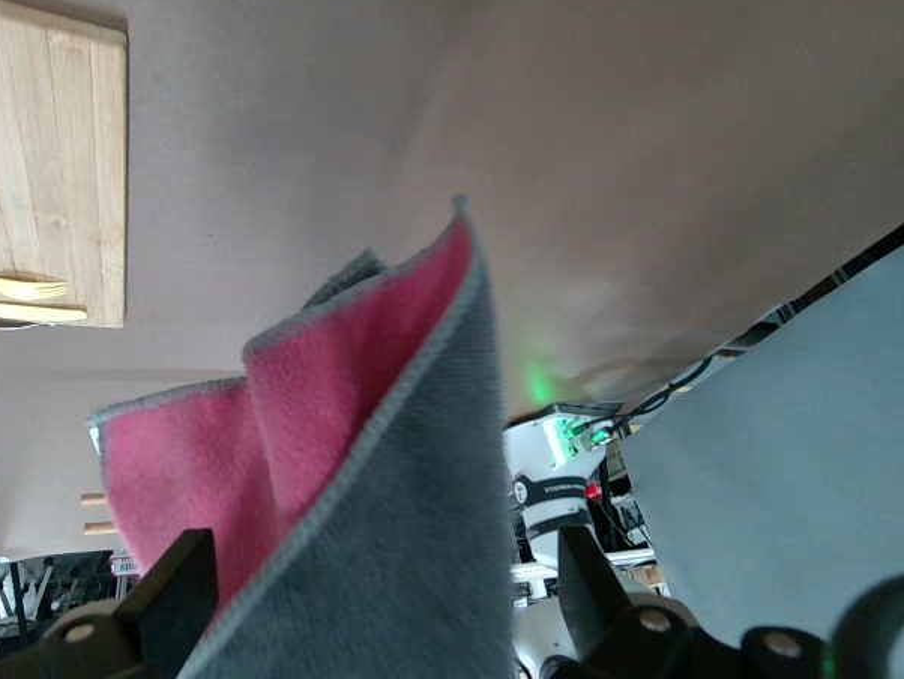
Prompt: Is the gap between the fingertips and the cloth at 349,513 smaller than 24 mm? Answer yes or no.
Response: Yes

